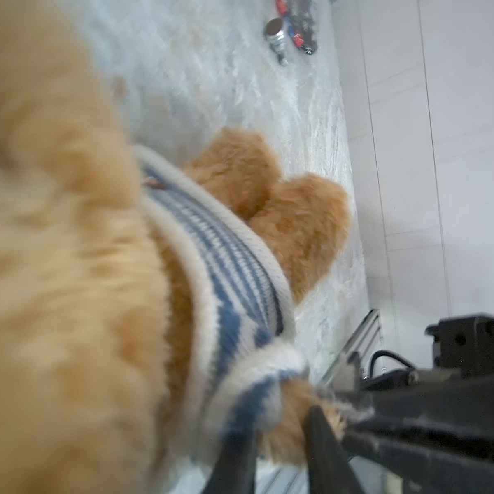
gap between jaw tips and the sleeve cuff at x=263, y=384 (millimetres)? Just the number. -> 21
